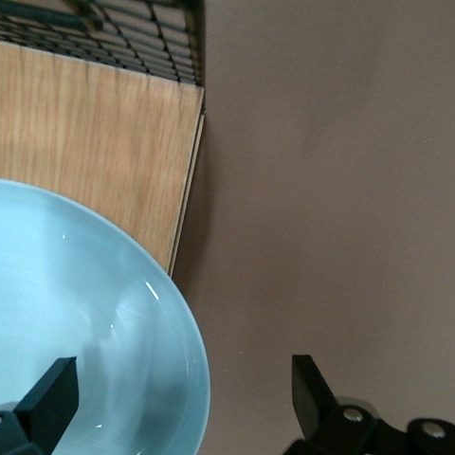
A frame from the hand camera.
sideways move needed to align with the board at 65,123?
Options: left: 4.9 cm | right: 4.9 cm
left: 4.9 cm
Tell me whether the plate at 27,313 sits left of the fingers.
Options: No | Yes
Yes
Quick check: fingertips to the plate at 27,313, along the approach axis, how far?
0.6 cm
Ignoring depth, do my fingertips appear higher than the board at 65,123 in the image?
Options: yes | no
no
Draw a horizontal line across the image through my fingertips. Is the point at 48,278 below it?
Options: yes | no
no
